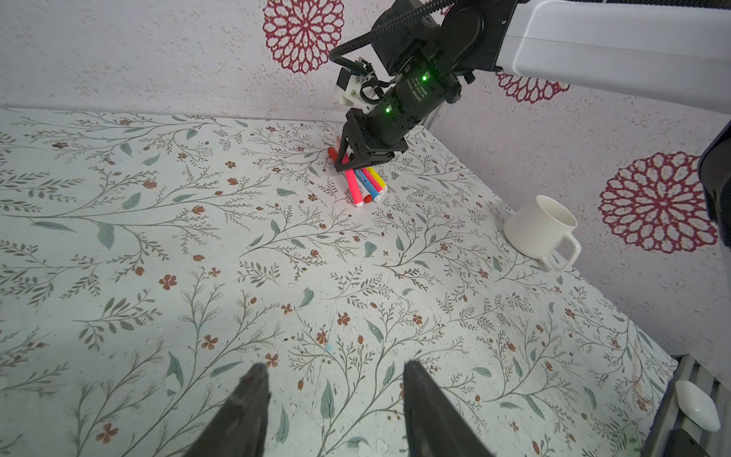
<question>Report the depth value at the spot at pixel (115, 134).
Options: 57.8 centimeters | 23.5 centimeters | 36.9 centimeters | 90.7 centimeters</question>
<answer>36.9 centimeters</answer>
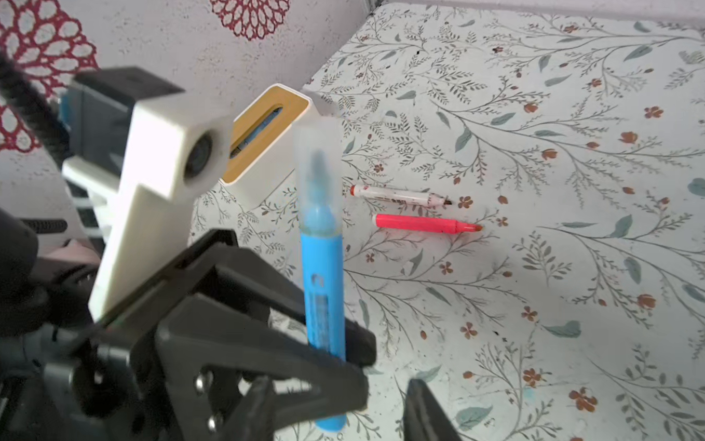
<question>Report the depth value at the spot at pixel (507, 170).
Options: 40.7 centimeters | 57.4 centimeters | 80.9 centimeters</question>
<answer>40.7 centimeters</answer>
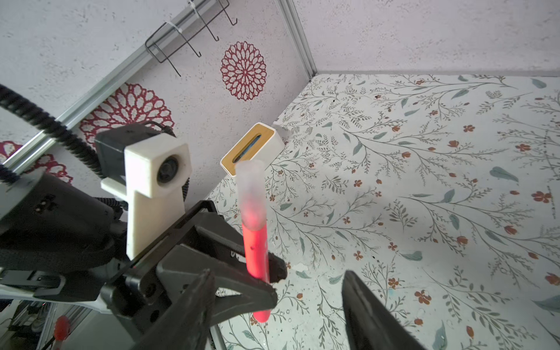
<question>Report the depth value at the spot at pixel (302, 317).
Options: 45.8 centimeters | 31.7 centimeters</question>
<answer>31.7 centimeters</answer>
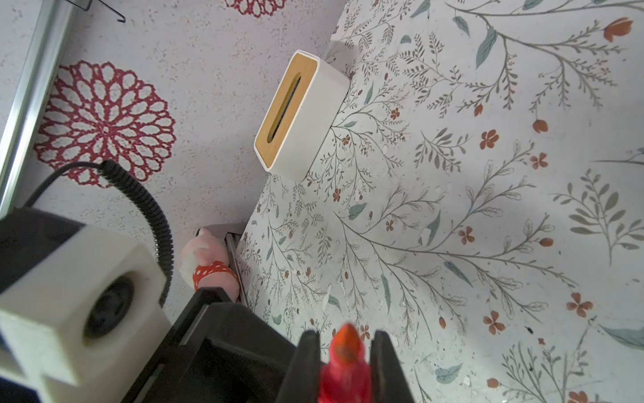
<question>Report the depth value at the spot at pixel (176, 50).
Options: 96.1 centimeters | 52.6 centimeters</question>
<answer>52.6 centimeters</answer>
